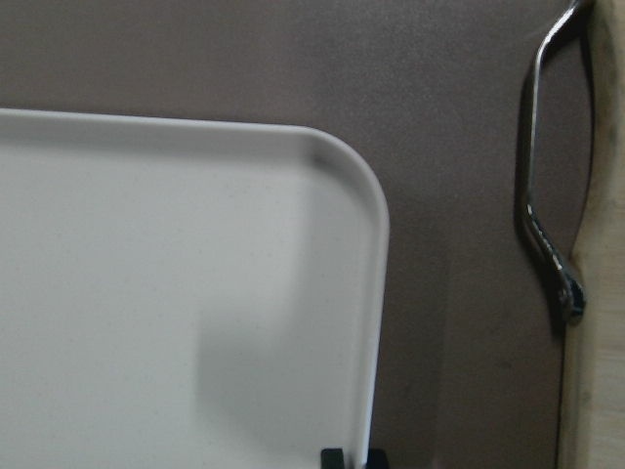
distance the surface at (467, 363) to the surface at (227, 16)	155 mm
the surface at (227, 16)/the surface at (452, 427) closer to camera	the surface at (452, 427)
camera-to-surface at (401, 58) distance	163 mm
